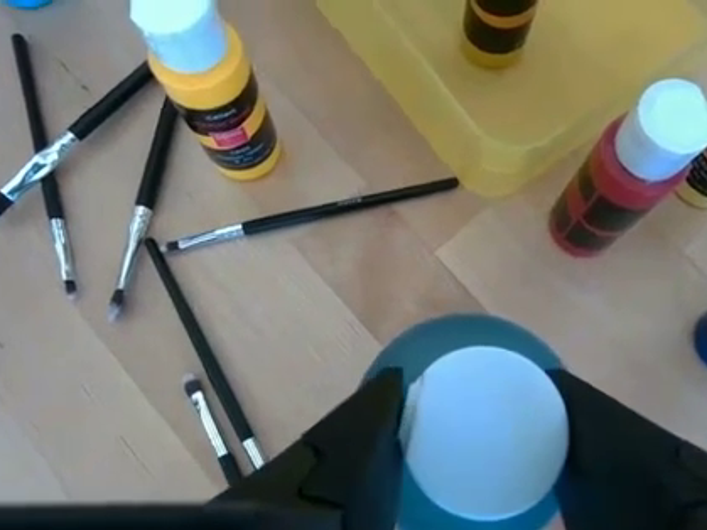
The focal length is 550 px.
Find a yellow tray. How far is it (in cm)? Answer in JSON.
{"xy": [503, 120], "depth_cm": 28.1}
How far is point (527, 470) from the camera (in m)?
0.09
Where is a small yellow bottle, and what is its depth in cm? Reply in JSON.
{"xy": [199, 64], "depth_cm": 18.8}
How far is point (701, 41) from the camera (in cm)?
24.1
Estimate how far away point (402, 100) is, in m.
0.27
